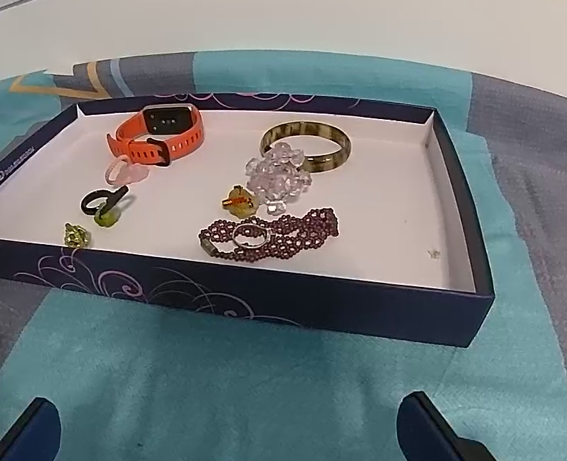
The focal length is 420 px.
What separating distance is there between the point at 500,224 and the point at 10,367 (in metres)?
0.274

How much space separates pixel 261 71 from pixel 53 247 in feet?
0.856

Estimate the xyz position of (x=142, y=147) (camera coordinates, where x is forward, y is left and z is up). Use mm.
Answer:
(270, 94, 58)

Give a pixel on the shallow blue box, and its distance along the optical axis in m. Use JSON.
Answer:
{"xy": [224, 294], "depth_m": 0.165}

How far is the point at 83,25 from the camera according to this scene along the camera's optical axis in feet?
1.219

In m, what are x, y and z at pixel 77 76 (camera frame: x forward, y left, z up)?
(0.387, 0.213, 0.173)

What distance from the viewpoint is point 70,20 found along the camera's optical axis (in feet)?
1.209

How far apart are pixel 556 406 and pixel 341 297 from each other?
0.345 ft

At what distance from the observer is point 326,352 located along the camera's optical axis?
161 mm

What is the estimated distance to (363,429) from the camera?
13.4 centimetres

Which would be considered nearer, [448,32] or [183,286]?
[183,286]

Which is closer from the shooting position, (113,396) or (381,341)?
(113,396)

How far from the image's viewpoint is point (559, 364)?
5.93 inches

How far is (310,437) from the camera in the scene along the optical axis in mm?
132

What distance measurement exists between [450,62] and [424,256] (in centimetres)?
23.0

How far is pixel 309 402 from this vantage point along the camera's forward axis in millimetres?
143

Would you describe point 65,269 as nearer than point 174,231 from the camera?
Yes

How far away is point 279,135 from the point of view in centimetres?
30.3
